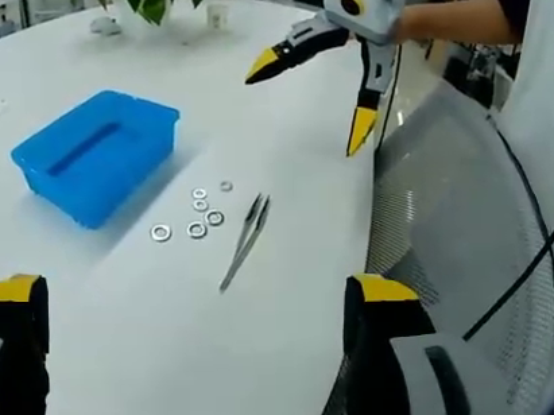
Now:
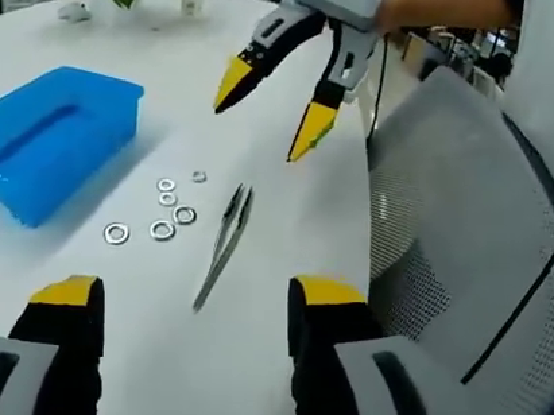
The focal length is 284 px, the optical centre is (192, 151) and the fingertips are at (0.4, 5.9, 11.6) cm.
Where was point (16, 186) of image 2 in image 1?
[75, 195]
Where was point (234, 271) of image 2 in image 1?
[255, 264]
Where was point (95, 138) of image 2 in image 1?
[139, 155]
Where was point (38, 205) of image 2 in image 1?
[95, 210]
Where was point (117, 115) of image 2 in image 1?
[158, 136]
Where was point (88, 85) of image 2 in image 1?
[130, 108]
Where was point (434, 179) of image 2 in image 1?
[429, 192]
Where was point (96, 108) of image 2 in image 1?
[139, 129]
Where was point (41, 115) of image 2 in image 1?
[89, 133]
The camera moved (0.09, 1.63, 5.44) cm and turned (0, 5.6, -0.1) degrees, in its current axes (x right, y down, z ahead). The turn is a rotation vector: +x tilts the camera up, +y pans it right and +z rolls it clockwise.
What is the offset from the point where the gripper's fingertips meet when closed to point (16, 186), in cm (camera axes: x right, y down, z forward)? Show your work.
Same point in image 1: (75, 195)
Lens distortion: too large to triangulate
Estimated depth ≈ 15.5 cm
Right of the camera ≈ -11.2 cm
Down from the camera ≈ 2.3 cm
From the fingertips = (right, down, depth) − fingertips = (-11.2, 2.3, 15.5) − (0.4, 5.9, 11.6) = (-11.6, -3.6, 3.9) cm
Between the fingers? no
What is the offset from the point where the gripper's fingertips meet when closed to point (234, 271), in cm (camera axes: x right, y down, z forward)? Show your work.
Same point in image 1: (255, 264)
Lens distortion: too large to triangulate
Estimated depth ≈ 18.5 cm
Right of the camera ≈ 2.9 cm
Down from the camera ≈ 8.4 cm
From the fingertips = (right, down, depth) − fingertips = (2.9, 8.4, 18.5) − (0.4, 5.9, 11.6) = (2.5, 2.5, 6.9) cm
Between the fingers? no
